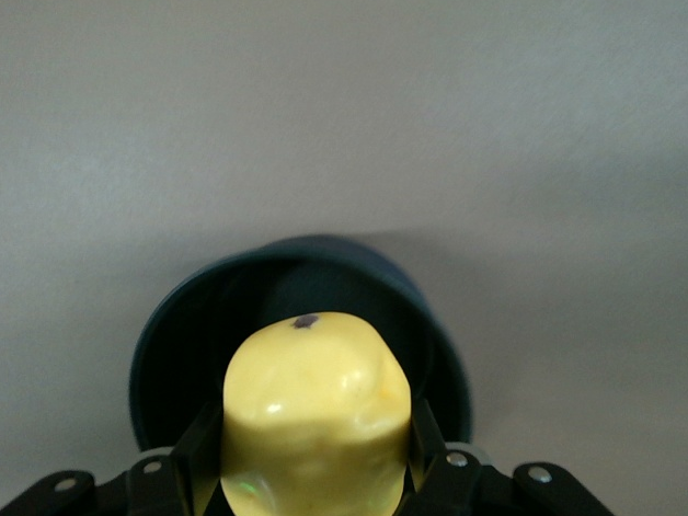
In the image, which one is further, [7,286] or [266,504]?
[7,286]

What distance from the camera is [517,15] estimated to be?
23.6 centimetres

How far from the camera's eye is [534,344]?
10.56 inches

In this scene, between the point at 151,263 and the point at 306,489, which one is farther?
the point at 151,263

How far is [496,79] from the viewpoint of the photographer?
0.797ft

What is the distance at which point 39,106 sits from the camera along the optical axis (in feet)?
0.89

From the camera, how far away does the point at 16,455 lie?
32.1cm

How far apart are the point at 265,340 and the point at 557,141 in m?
0.20

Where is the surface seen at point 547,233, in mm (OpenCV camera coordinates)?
(123, -15, 256)

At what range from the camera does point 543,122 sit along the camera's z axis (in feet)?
0.80

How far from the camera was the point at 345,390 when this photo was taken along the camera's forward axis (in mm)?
130

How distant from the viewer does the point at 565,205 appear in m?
0.25

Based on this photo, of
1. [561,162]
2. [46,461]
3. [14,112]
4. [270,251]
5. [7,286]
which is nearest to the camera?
[270,251]

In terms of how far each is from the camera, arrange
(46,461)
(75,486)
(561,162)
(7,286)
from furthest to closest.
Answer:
1. (46,461)
2. (7,286)
3. (561,162)
4. (75,486)

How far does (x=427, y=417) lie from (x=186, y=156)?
0.708 ft

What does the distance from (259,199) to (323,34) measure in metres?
0.10

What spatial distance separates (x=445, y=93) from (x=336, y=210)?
0.308ft

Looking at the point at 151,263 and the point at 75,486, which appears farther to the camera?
the point at 151,263

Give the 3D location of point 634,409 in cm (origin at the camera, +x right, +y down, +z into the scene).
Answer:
(18.7, 9.7, 26.9)

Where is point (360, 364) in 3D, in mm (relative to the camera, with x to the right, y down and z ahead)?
(5, 34, 136)

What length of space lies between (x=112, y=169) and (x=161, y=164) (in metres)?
0.03

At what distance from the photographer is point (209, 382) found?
10.10 inches

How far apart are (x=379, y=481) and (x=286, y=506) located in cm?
3.0
